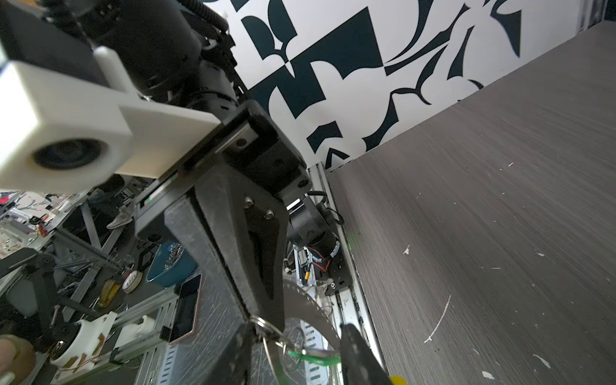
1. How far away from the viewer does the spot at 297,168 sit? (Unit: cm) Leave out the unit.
16.7
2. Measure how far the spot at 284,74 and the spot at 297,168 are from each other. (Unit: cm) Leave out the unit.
52.3
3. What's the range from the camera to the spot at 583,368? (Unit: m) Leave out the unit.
0.276
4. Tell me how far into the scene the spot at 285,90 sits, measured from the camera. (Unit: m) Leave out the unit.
0.637
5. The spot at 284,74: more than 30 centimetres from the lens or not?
yes
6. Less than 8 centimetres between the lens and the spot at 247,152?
no
